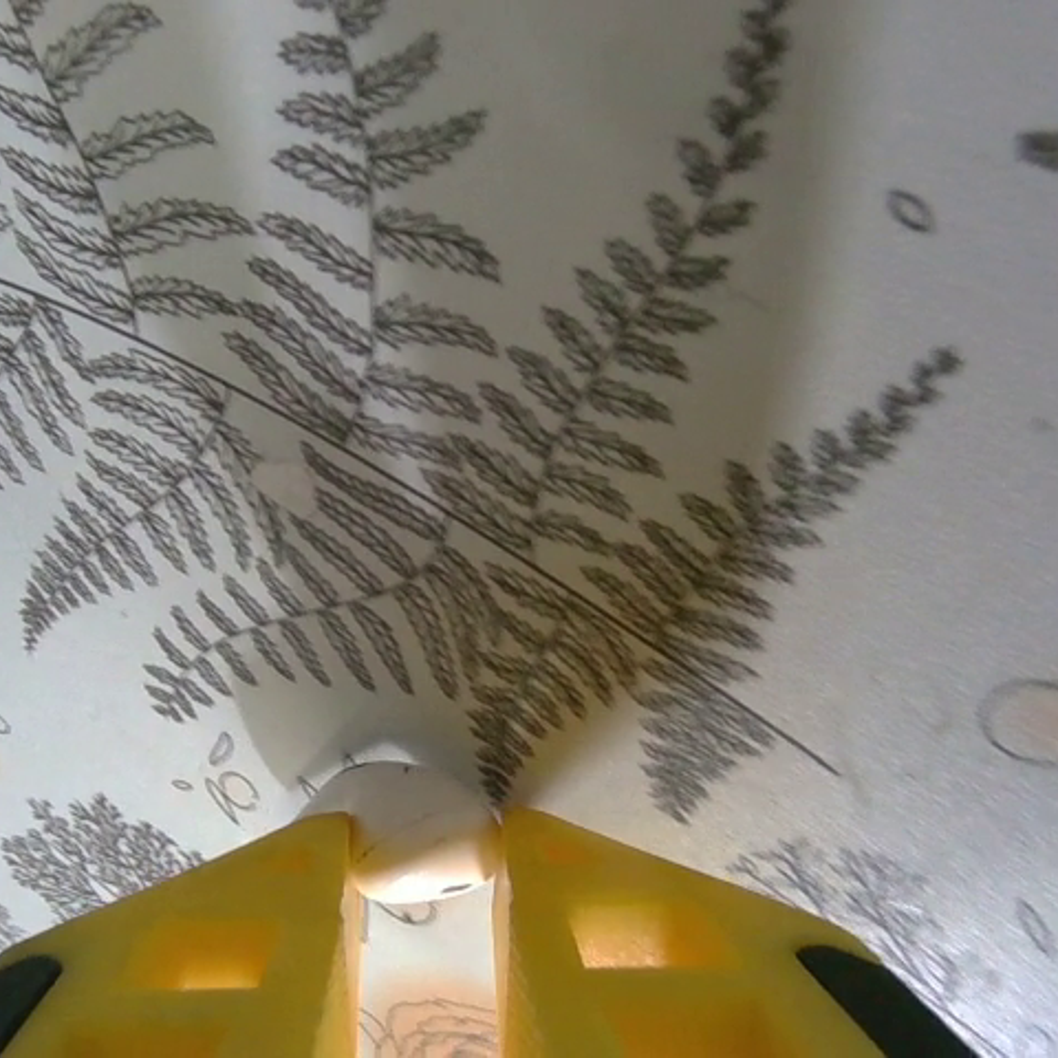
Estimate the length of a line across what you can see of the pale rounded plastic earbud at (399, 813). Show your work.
True span ≈ 1.8 cm
Edge pixels: (359, 762), (461, 892)
Span in pixels = sqrt((461 - 359)^2 + (892 - 762)^2) = 165 px
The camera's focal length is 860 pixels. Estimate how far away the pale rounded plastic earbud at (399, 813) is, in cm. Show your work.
Distance from the camera = focal length * true span / span in pixels = 860 * 1.8 / 165 = 9.4 cm
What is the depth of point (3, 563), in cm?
11.2
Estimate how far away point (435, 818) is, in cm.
9.1
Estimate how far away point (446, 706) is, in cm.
9.1
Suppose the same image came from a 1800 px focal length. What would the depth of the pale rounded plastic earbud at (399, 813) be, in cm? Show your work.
Distance from the camera = focal length * true span / span in pixels = 1800 * 1.8 / 165 = 19.6 cm
